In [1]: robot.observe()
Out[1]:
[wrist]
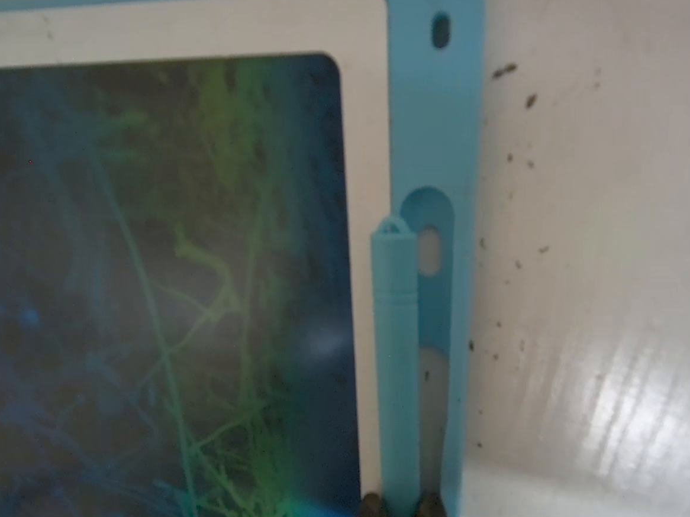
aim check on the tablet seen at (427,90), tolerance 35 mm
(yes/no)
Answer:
No
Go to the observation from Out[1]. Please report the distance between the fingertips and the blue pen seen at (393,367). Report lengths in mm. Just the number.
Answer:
38
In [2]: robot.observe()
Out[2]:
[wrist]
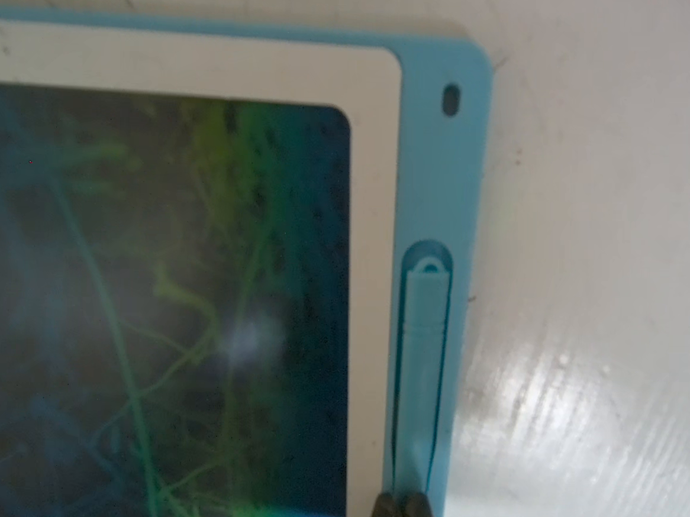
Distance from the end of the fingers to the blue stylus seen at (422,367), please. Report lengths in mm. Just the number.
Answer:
37
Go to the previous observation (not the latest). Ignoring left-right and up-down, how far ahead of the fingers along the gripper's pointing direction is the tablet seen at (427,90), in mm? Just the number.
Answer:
16
